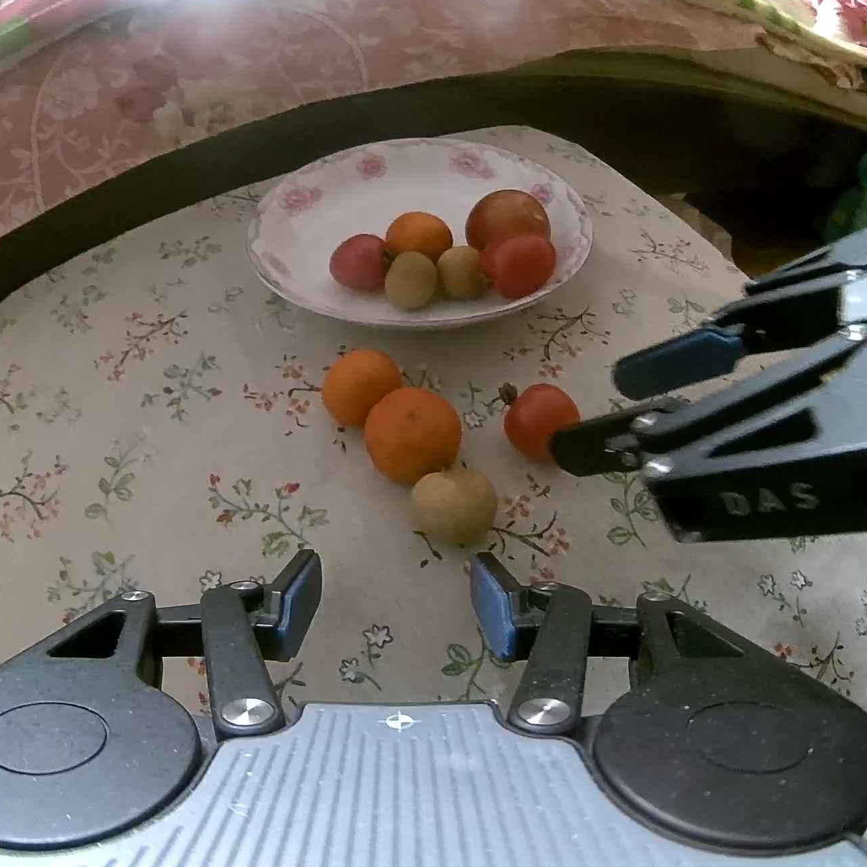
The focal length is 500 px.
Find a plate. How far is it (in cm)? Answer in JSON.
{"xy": [353, 191], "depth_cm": 29.1}
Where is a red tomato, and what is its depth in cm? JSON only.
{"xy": [540, 409], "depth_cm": 18.3}
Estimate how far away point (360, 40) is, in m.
0.28
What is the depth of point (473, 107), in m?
0.34
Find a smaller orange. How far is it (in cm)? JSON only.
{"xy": [360, 377], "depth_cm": 19.2}
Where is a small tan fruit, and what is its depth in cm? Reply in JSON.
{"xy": [454, 504], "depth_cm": 16.6}
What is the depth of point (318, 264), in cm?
25.8
